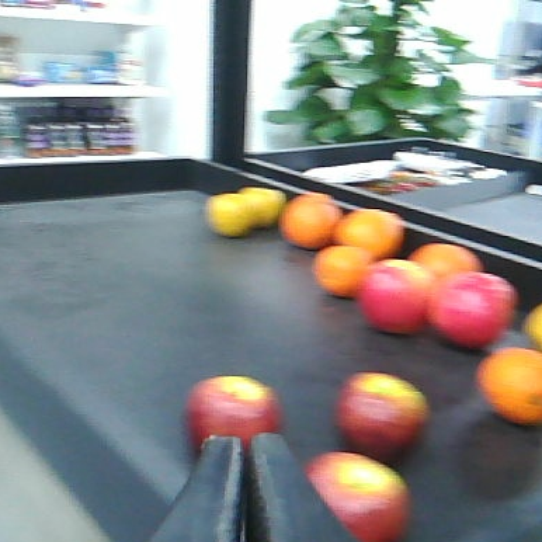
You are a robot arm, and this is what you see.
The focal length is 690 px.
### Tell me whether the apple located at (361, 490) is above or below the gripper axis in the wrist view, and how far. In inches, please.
7.9 inches down

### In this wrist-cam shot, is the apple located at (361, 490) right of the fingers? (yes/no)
yes

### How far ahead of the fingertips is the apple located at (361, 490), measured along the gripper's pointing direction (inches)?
about 11.1 inches

